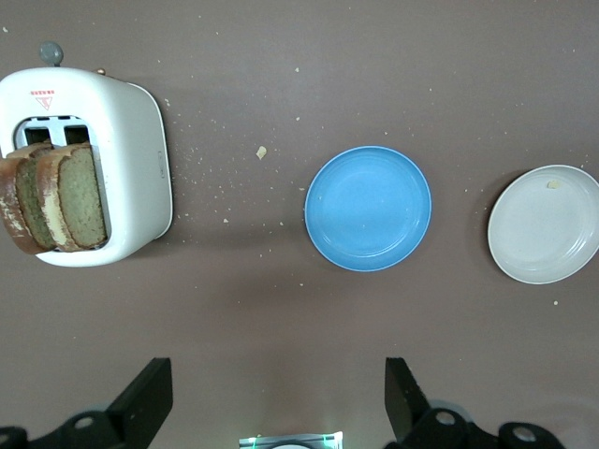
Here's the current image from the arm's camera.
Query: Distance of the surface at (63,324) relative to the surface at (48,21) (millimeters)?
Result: about 469 mm
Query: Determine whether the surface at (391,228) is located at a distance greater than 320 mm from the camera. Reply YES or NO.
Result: YES
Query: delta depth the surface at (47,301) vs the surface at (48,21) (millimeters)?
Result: about 92 mm
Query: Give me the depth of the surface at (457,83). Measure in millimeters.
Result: about 551 mm
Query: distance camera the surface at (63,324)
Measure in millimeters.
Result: about 610 mm
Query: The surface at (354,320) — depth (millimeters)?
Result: about 632 mm
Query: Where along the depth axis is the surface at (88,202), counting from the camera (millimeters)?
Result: about 385 mm
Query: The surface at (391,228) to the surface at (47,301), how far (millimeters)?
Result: about 585 mm
